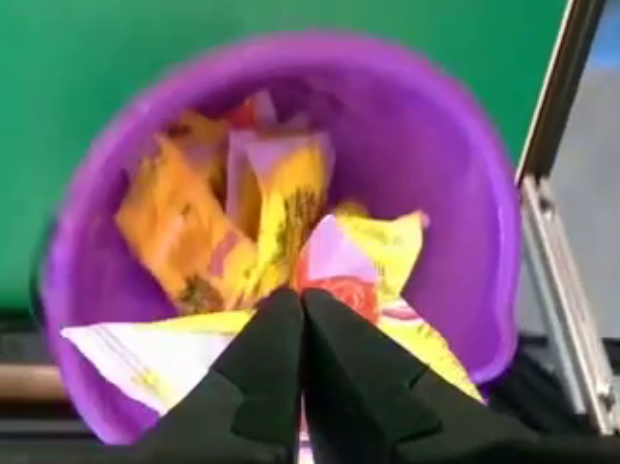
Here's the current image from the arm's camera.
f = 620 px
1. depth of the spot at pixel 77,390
7.7 in.
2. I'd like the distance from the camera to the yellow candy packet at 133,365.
5.5 in.
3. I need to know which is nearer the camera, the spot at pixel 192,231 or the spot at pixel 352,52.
The spot at pixel 352,52.
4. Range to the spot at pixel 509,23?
14.1 in.
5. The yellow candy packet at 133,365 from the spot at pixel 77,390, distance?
2.7 in.
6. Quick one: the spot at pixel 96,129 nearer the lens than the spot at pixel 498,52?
Yes.
